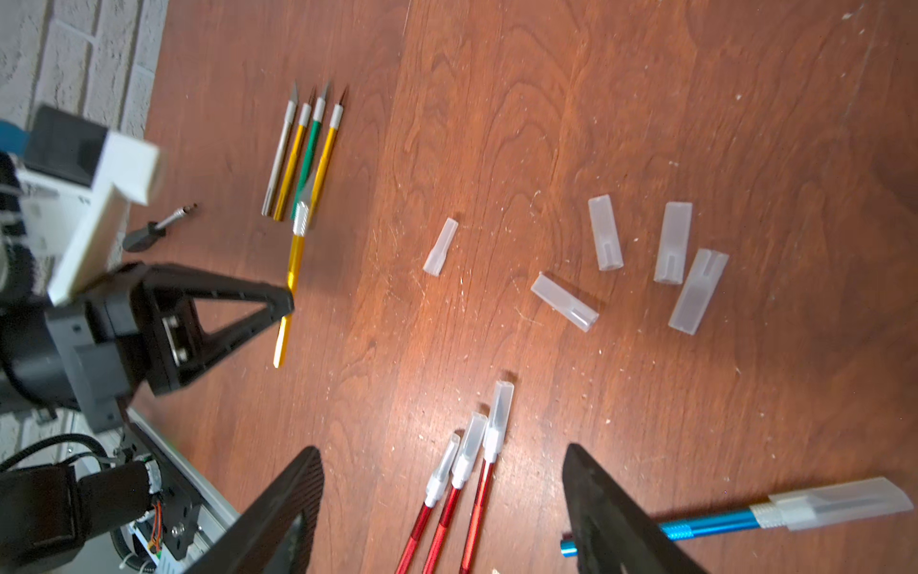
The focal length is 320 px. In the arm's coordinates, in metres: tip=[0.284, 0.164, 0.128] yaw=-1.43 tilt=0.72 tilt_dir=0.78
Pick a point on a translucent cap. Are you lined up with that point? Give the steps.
Translucent cap: pixel (495, 431)
Spot straight below the gripper: (535, 385)
Error right in the image: about -0.023 m
Error up in the image: about -0.027 m
Image right, in the arm's axes = (cos(yaw), sin(yaw)) = (cos(-1.43), sin(-1.43)) = (0.140, -0.990)
Image up, in the arm's axes = (-sin(yaw), cos(yaw)) = (0.990, 0.140)
Move = error right * image right + error up * image up = -0.023 * (0.140, -0.990) + (-0.027) * (0.990, 0.140) = (-0.030, 0.019) m
New position = tip + move = (0.284, 0.164) + (-0.030, 0.019) = (0.254, 0.183) m
Length of the move = sqrt((-0.030)^2 + 0.019^2) = 0.036 m
Lined up (within 0.02 m)? 0.036 >= 0.02, so no
